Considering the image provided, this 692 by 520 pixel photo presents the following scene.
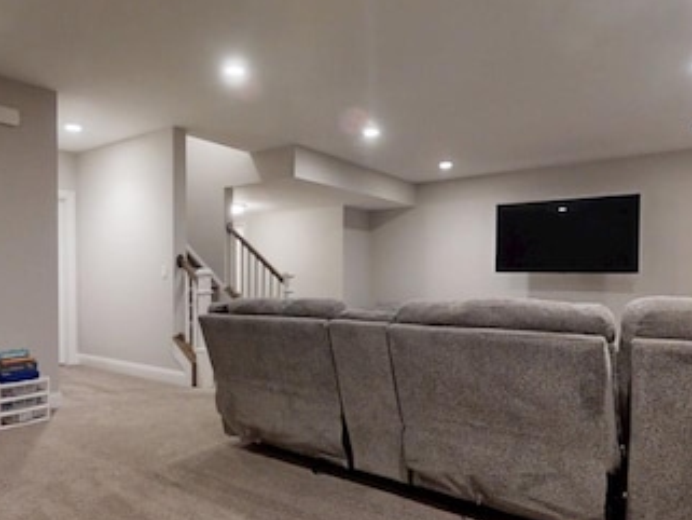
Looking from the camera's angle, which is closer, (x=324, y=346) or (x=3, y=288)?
(x=324, y=346)

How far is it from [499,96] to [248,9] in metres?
2.17

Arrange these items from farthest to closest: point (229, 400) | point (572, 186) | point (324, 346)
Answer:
1. point (572, 186)
2. point (229, 400)
3. point (324, 346)

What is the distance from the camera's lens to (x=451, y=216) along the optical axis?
291 inches

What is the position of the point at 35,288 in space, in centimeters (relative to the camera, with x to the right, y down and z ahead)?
(-229, 21, 362)

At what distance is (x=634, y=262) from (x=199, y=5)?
525 cm

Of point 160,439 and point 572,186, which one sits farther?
point 572,186

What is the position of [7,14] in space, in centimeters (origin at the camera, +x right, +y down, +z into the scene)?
(-181, -130, 266)

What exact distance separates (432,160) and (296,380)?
427cm

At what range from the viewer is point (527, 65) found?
3.57m

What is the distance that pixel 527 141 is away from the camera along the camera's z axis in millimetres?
5472

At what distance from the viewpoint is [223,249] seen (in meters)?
6.77

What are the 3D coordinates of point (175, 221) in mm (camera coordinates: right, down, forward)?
(-1557, -343, 4582)

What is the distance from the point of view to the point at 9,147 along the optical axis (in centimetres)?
350

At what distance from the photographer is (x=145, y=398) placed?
402cm

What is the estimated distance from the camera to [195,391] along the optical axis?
14.1 feet

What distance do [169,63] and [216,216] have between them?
3.43 m

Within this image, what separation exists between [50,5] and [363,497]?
9.45 ft

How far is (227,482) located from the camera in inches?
95.0

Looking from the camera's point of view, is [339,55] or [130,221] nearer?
[339,55]

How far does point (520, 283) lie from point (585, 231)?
1.00 m

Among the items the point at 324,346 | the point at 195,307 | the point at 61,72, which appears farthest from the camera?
the point at 195,307

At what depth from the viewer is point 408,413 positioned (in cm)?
222
